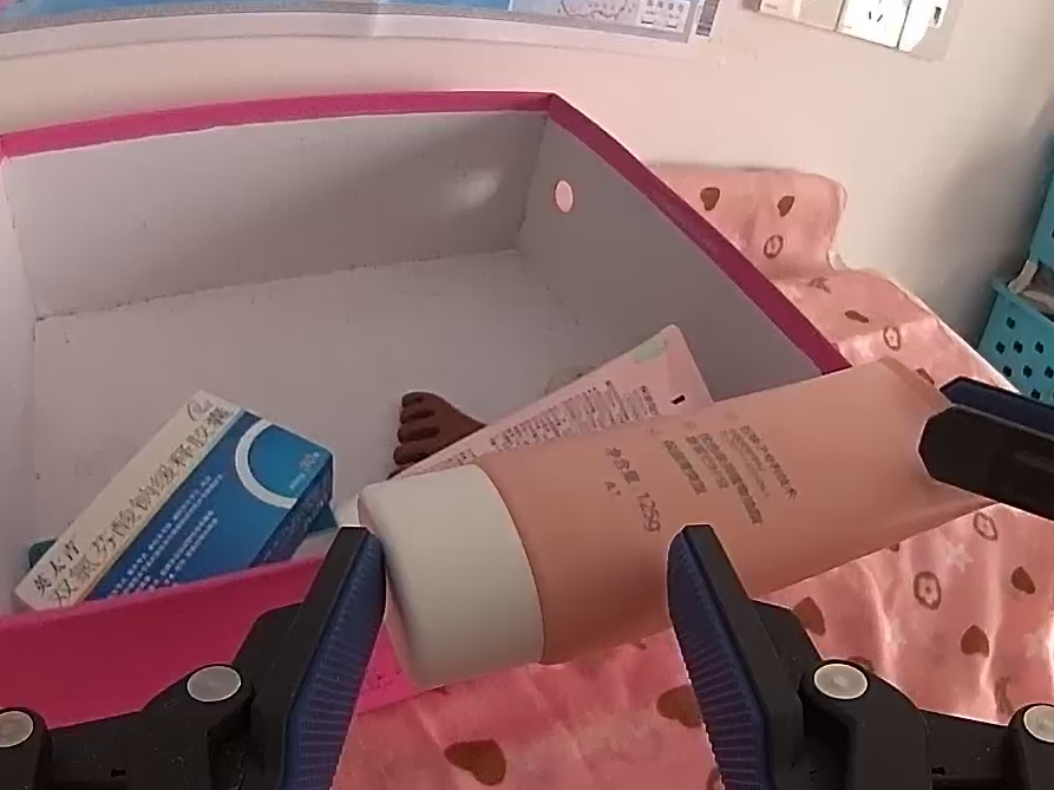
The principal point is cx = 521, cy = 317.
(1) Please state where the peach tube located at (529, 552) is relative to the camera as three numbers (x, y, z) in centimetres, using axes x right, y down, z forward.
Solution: 0.0, 3.3, 12.2
